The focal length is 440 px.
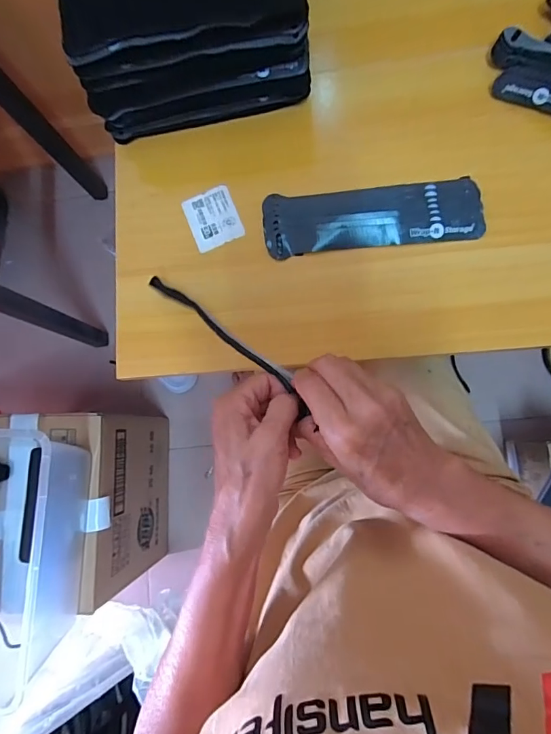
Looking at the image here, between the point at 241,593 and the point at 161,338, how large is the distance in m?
0.239

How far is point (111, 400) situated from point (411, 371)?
659 mm

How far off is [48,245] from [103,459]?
65.3cm

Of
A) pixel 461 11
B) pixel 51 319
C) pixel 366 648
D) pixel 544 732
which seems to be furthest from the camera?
pixel 51 319

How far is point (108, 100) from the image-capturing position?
40.8 centimetres

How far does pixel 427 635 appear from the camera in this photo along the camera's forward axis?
0.217 meters

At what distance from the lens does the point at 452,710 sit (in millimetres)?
181

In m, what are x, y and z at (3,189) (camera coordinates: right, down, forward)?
(-0.640, -0.417, 1.022)

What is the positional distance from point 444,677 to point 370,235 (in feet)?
1.113

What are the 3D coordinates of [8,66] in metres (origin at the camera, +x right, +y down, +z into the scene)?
(-0.452, -0.509, 0.737)

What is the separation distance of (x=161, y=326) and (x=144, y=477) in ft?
1.597

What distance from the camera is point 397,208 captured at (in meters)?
0.411

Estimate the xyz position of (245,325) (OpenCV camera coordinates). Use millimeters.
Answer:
(-29, -41, 431)

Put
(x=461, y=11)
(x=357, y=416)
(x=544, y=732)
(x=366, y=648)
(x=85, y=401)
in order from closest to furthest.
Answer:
(x=544, y=732) → (x=366, y=648) → (x=357, y=416) → (x=461, y=11) → (x=85, y=401)

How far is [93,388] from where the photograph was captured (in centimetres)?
89.7

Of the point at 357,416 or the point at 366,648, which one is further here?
the point at 357,416

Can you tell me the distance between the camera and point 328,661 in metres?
0.215

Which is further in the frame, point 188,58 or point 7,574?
point 7,574

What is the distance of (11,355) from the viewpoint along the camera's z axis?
1.113 m

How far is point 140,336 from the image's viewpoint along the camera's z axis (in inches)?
16.63

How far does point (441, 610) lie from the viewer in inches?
9.04

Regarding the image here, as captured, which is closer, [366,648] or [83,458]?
[366,648]

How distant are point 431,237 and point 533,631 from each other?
1.037 feet
